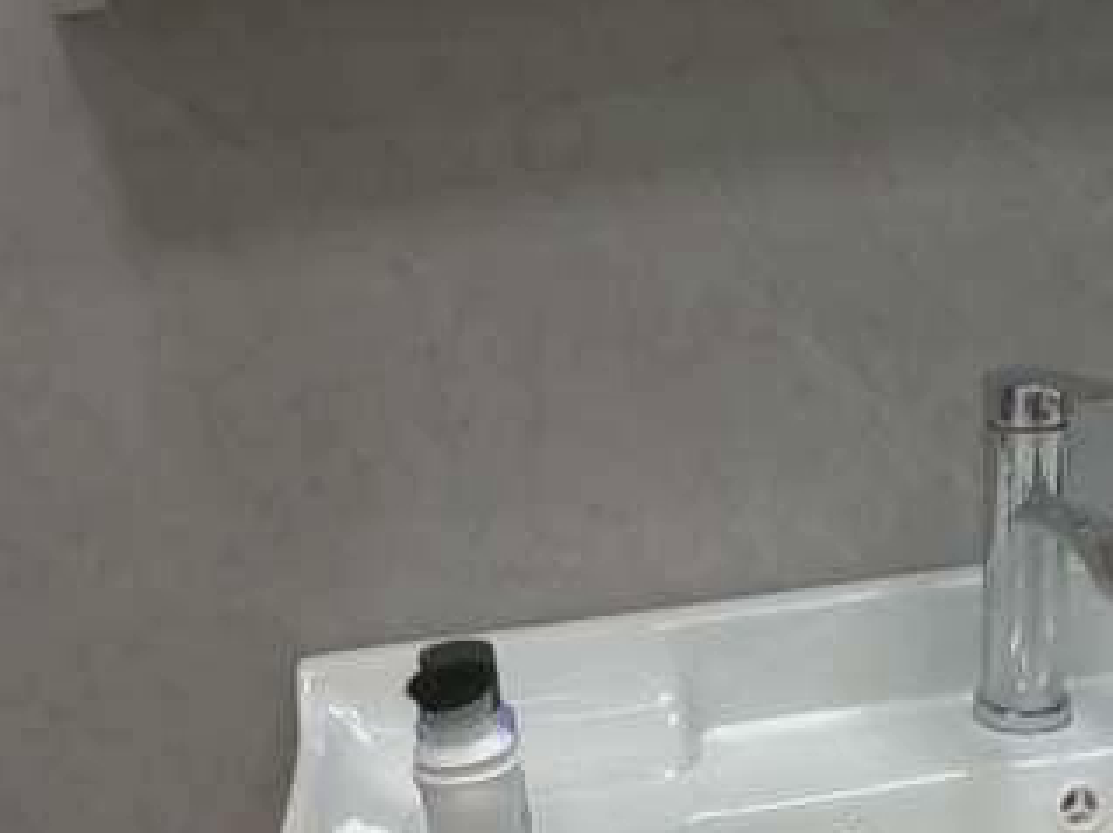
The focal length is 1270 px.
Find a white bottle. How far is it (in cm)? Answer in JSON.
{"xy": [467, 768], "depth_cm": 45.2}
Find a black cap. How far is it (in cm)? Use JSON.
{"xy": [453, 680], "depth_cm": 45.7}
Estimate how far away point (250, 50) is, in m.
0.64
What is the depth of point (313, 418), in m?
0.69
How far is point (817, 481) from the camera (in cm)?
71.4
